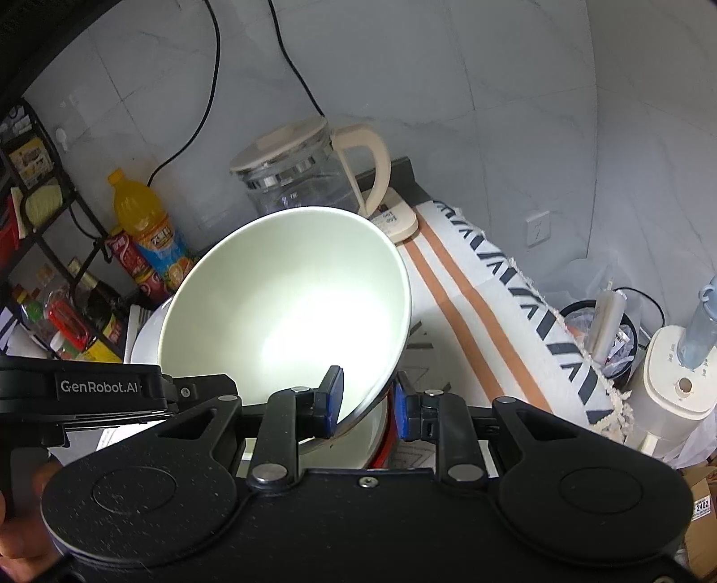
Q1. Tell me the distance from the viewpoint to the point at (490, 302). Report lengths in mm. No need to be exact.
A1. 351 mm

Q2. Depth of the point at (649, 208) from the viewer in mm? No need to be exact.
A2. 591 mm

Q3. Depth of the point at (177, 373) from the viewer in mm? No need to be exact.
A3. 156 mm

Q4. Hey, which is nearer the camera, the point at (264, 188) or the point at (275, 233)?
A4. the point at (275, 233)

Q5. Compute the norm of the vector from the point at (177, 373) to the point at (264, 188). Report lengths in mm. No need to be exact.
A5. 300 mm

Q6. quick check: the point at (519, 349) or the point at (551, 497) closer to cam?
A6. the point at (551, 497)

